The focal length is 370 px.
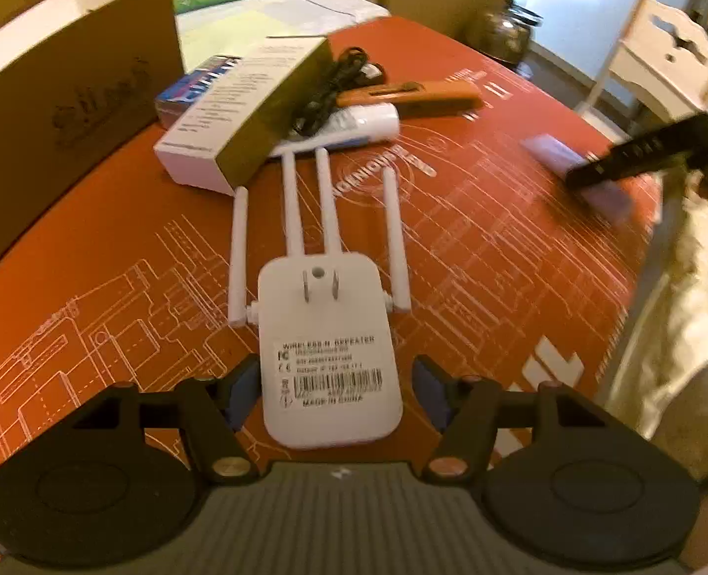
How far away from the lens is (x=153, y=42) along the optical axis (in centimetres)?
19.9

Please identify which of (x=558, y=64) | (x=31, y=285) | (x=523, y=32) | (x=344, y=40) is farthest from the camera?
(x=558, y=64)

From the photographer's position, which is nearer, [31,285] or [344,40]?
[31,285]

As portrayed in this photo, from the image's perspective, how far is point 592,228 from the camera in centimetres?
24.6

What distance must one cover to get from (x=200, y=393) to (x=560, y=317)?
0.208 metres

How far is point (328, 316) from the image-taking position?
0.144 meters

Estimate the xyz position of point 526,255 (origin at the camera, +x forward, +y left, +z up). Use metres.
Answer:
(0.226, -0.115, 0.021)

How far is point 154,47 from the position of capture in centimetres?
20.4

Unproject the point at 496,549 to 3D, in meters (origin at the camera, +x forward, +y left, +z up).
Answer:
(0.041, -0.021, -0.039)

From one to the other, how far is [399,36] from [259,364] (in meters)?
0.402

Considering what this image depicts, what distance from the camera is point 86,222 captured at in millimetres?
206

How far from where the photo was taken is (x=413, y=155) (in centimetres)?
25.8

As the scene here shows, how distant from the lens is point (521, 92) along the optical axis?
0.326 m

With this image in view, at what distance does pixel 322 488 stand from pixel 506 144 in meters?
0.303

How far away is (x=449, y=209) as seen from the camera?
9.33 inches

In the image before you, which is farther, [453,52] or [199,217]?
[453,52]

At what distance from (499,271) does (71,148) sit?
1.019 ft

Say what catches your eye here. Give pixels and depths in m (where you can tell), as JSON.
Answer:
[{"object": "brown open box", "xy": [54, 106], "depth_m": 0.162}, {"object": "black cable", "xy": [331, 91]}, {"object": "blue box", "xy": [194, 91], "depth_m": 0.230}, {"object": "tube", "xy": [553, 154], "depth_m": 0.266}, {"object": "white wireless repeater", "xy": [330, 357], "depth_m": 0.137}, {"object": "orange cardboard sheet", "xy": [500, 264], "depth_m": 0.221}]
